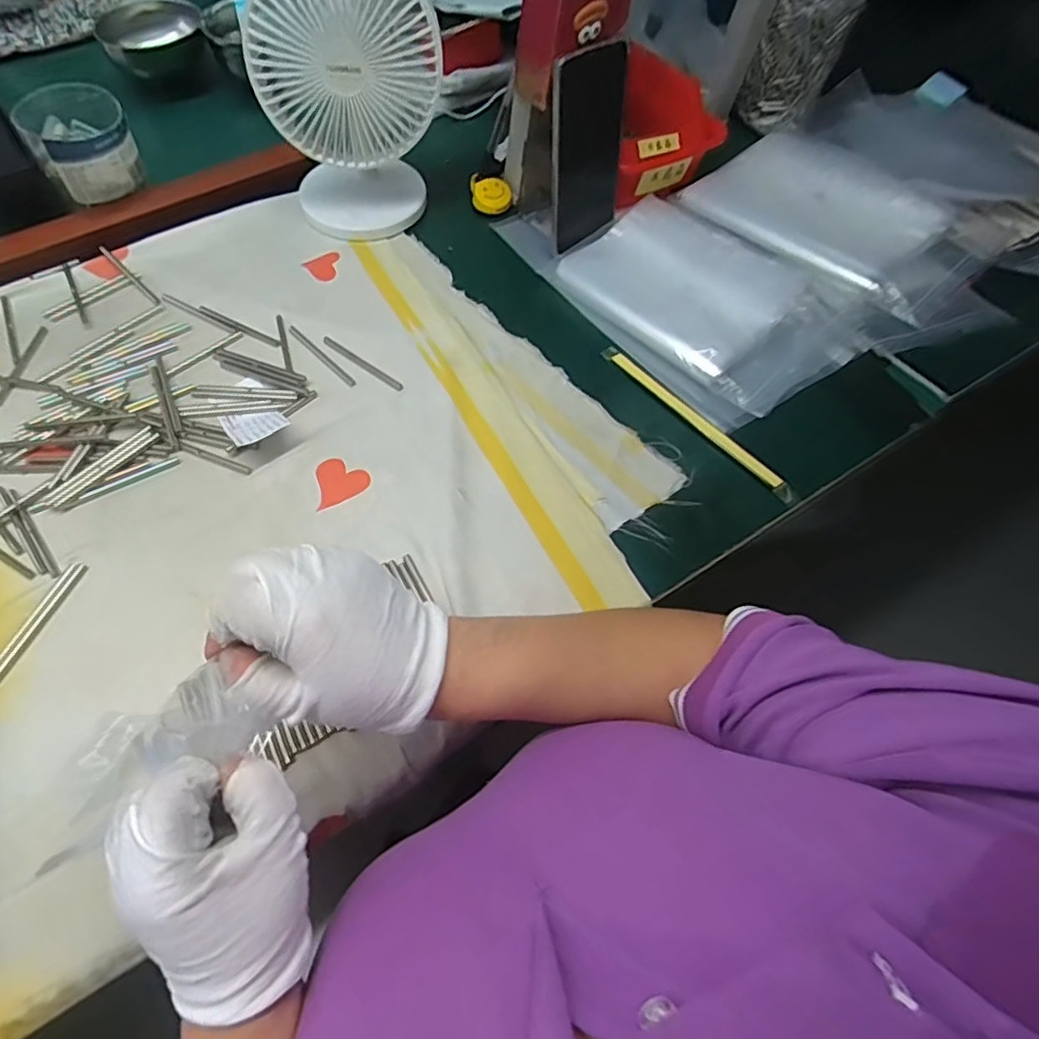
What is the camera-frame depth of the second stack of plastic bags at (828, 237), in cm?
58.8
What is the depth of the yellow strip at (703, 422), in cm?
50.2
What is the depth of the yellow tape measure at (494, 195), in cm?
63.9
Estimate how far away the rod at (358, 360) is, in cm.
52.6
